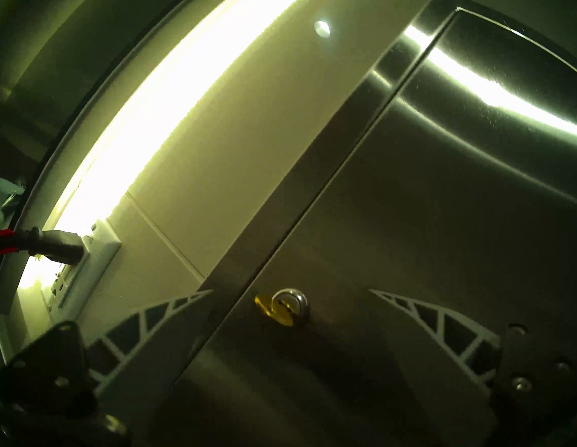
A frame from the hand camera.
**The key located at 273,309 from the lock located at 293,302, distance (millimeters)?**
11 mm

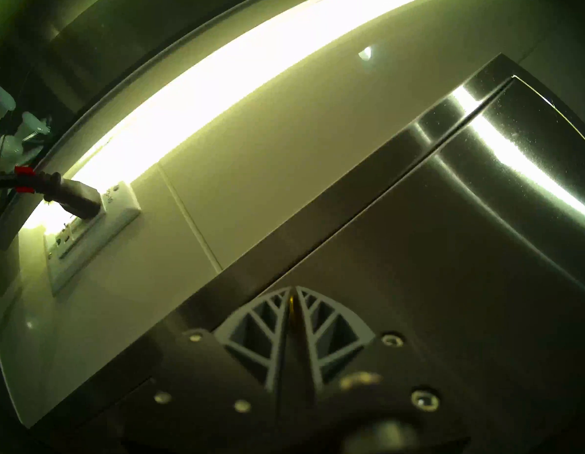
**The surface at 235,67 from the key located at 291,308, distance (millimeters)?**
219 mm

